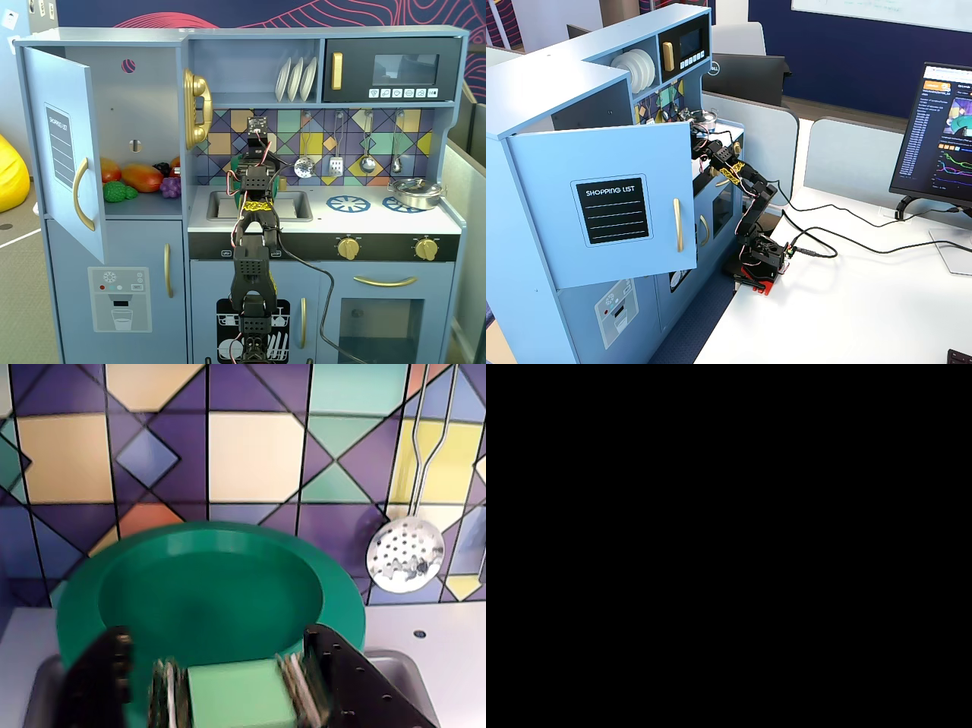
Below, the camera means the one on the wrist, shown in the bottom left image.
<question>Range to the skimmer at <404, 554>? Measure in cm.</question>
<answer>33.4 centimetres</answer>
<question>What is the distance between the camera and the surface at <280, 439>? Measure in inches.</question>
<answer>12.0 inches</answer>
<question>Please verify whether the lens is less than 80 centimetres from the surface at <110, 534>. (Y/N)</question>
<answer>Y</answer>
